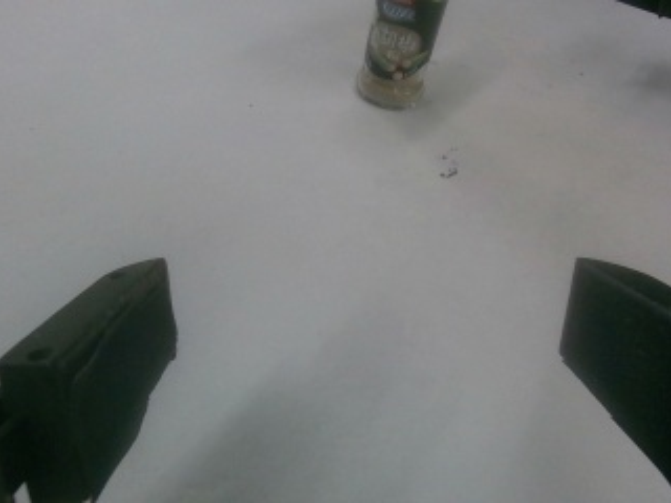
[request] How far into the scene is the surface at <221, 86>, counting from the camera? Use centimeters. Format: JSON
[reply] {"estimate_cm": 25.7}
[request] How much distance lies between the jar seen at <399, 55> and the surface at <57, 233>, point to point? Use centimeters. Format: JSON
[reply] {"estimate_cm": 19.0}
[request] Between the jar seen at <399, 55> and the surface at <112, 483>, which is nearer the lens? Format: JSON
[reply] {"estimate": "surface at <112, 483>"}
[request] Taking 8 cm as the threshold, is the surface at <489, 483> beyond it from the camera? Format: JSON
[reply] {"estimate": true}
